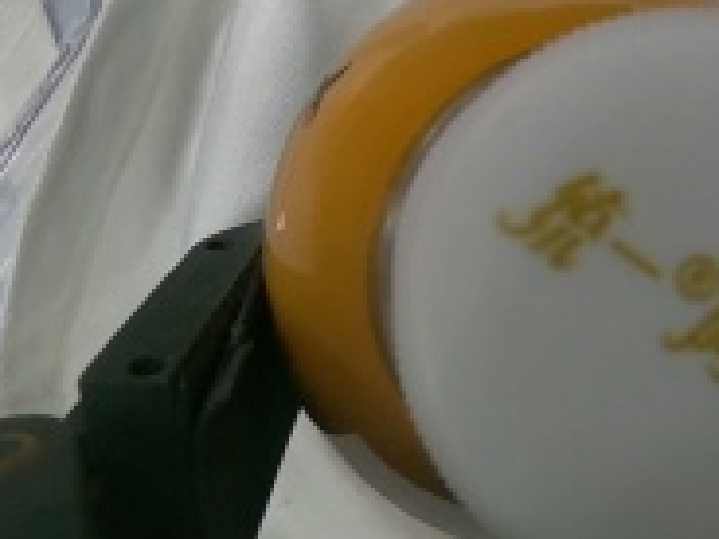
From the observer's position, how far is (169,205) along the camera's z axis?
210mm

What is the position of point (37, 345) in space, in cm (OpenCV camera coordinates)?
(-6.2, 1.5, 17.6)

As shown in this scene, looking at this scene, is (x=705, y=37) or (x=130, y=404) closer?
(x=705, y=37)

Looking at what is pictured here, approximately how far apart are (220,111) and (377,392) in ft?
0.335

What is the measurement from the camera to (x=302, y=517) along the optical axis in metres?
0.198

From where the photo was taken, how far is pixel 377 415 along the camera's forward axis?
0.268 feet

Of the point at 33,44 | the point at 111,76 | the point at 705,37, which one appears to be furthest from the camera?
the point at 33,44

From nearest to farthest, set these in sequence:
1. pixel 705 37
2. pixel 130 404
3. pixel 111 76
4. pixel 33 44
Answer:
pixel 705 37 → pixel 130 404 → pixel 111 76 → pixel 33 44

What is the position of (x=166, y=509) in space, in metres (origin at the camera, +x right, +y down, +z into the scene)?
(-0.016, 0.020, 0.074)

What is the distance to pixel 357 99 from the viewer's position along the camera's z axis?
80 mm

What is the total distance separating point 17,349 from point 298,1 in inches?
3.34

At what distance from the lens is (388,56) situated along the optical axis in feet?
0.262

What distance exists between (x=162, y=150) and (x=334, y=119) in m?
0.131

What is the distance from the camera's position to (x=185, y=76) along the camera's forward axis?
0.648 ft

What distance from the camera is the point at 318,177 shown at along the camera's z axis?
8.1 centimetres

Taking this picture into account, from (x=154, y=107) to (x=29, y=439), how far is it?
0.129 meters

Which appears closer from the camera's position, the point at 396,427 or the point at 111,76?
the point at 396,427

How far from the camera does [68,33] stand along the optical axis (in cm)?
23.6

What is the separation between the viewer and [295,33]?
0.540 ft

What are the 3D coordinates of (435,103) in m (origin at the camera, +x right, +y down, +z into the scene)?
(0.007, -0.015, 0.077)

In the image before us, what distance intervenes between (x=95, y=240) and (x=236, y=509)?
11.8 centimetres

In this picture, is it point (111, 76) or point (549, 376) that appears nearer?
point (549, 376)

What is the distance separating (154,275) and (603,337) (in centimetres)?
17.3
